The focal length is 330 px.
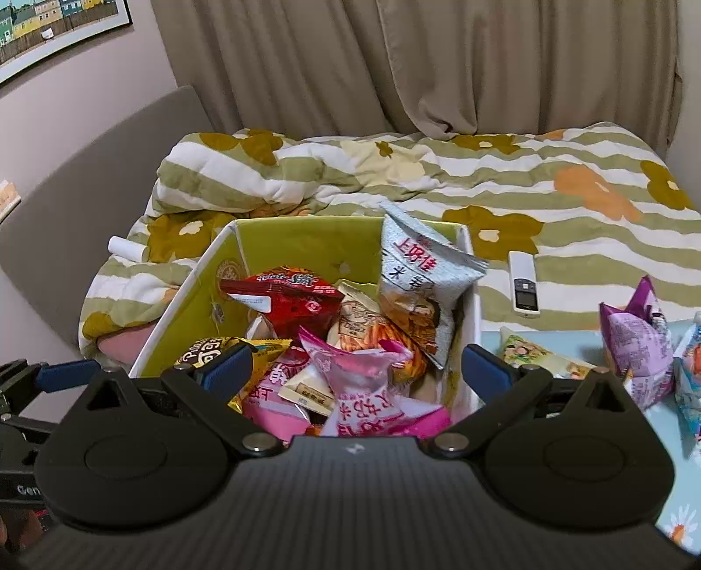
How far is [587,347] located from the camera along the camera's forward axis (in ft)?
0.97

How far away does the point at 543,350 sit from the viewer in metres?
0.24

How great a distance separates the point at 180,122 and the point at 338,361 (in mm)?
1372

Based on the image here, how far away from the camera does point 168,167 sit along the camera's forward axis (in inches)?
28.55

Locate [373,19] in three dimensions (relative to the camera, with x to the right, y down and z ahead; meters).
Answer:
(0.065, -0.884, 0.892)

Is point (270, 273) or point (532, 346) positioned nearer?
point (532, 346)

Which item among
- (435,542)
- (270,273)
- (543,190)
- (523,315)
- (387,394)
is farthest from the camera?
(543,190)

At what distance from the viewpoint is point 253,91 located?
1250mm

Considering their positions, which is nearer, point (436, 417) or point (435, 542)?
point (435, 542)

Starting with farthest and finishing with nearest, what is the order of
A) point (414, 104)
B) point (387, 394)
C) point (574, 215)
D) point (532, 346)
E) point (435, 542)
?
1. point (414, 104)
2. point (574, 215)
3. point (532, 346)
4. point (387, 394)
5. point (435, 542)

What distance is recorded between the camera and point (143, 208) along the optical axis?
0.99 metres

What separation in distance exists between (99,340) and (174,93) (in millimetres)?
1052

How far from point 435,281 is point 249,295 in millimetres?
166

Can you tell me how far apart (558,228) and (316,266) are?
0.61 m

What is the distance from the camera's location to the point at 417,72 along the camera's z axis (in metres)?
1.01

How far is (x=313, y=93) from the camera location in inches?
49.97

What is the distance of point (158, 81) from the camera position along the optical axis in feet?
3.54

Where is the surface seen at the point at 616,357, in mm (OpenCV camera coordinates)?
(245, 80, 225)

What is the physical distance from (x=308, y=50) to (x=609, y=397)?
140.9cm

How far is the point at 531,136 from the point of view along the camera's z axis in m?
1.03

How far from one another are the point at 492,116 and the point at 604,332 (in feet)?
3.68

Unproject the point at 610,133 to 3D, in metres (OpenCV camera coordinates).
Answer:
(0.965, -0.522, 0.864)
